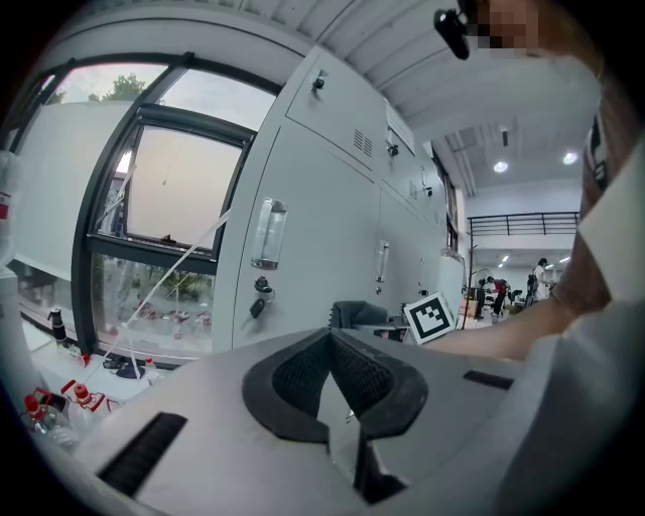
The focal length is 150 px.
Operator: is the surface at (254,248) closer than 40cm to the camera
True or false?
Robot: True.
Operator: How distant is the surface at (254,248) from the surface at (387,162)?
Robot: 45.5cm.
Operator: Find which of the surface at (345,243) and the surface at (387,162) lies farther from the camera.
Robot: The surface at (387,162).
